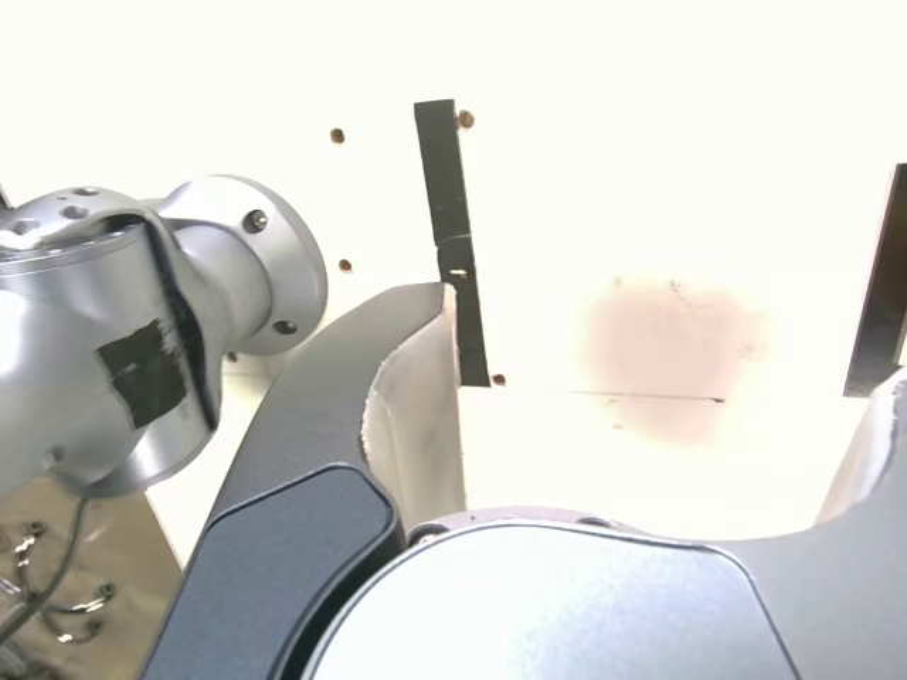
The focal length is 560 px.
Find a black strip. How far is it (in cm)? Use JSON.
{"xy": [435, 116], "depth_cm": 24.9}
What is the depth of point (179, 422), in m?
0.238
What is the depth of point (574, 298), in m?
0.271
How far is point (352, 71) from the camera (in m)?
0.250
